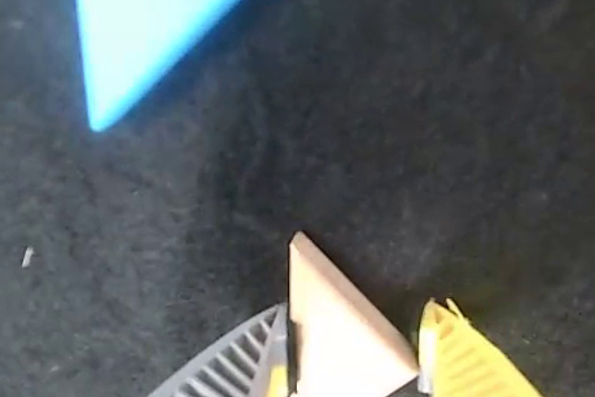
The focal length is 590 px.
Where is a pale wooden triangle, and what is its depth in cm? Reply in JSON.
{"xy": [335, 349], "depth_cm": 11.0}
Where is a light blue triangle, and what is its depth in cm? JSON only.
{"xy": [148, 0], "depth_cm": 8.0}
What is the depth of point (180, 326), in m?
0.12
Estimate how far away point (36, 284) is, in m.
0.11
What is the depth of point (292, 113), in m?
0.10
